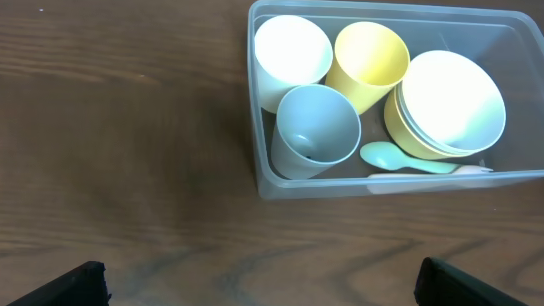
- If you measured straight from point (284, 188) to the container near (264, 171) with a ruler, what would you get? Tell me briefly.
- Estimated: 0.8 inches.
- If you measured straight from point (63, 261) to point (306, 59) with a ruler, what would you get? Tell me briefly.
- Estimated: 11.9 inches.
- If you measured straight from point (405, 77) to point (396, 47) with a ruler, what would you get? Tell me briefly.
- Estimated: 1.3 inches.
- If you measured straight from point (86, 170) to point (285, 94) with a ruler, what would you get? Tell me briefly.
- Estimated: 8.4 inches.
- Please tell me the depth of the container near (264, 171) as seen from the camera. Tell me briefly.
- 9.9 inches from the camera.
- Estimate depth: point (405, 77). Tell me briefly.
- Maybe 13.7 inches.
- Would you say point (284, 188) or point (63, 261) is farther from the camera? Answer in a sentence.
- Point (63, 261) is the more distant one.
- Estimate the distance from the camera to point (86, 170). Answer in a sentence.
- It's roughly 12.6 inches from the lens.
